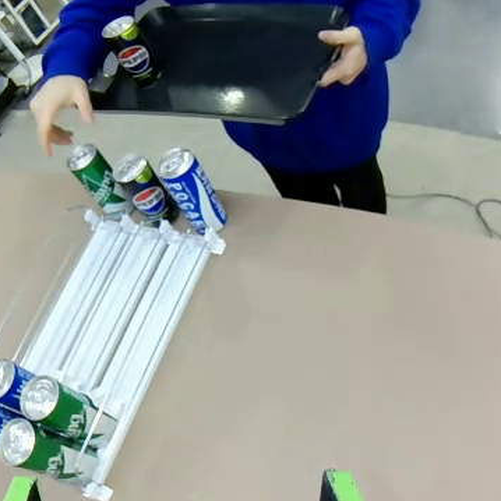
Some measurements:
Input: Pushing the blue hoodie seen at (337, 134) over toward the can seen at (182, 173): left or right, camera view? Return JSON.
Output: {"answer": "left"}
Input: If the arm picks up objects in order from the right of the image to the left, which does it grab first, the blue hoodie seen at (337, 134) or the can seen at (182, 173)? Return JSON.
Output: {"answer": "the blue hoodie"}
